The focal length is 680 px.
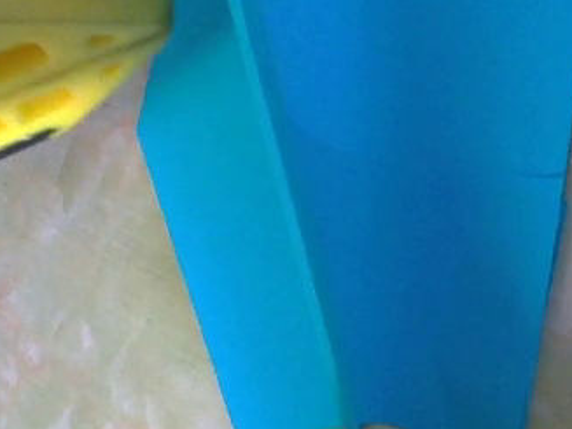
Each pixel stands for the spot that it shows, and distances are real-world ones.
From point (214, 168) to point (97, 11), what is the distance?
3.9 centimetres

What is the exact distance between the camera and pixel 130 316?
0.498ft

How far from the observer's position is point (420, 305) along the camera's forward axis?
94 mm

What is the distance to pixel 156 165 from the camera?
15.2cm

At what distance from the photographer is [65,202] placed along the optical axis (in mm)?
180

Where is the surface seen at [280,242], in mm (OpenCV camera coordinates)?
(-1, 5, 120)

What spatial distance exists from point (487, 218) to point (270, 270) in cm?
4.4

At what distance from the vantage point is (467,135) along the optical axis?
0.305 ft

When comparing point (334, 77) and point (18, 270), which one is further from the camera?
point (18, 270)

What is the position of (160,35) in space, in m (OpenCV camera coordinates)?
(-0.022, -0.032, 0.123)

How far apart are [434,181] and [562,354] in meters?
0.029

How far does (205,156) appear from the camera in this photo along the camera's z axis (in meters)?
0.139

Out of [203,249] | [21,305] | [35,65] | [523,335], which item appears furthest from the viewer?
[21,305]

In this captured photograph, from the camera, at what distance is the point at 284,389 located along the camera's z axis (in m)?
0.115

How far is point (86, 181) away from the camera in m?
0.175

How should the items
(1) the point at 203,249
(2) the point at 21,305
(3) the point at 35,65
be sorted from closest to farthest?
1. (3) the point at 35,65
2. (1) the point at 203,249
3. (2) the point at 21,305

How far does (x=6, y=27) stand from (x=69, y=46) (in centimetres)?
1.4

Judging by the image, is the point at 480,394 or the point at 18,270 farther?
the point at 18,270

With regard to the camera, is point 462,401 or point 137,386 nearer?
point 462,401

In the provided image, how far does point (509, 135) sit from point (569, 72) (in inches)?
0.46

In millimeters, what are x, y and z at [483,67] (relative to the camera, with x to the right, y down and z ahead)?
(28, -21, 93)

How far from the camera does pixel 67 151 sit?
0.185m

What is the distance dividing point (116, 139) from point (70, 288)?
38 millimetres
